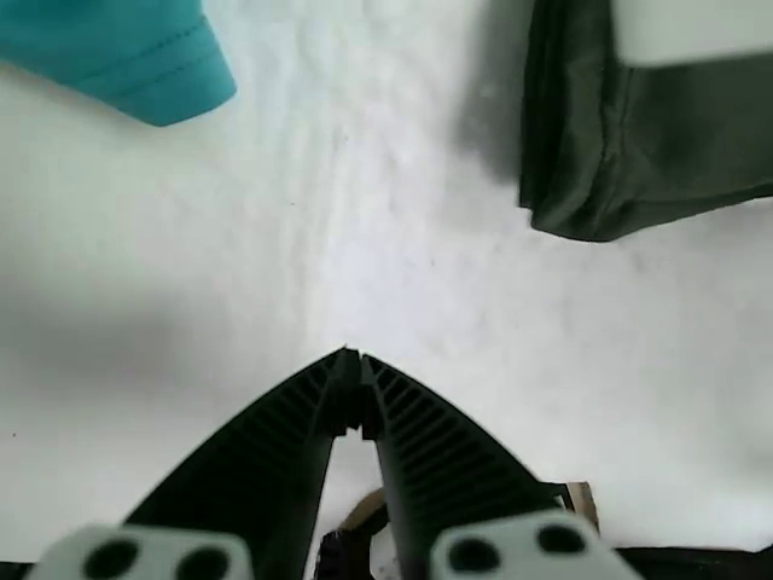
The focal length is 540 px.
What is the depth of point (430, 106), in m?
0.168
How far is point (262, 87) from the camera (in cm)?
16.3
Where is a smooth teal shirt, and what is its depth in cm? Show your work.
Position in the image: (134, 54)
Edges: (12, 63), (226, 63)
Apparent size = 226 - 12 = 214 px
Real size: about 5.4 cm
Depth = focal length * real size / apparent size = 540 * 5.4 / 214 = 13.6 cm
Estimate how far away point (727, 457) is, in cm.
25.5
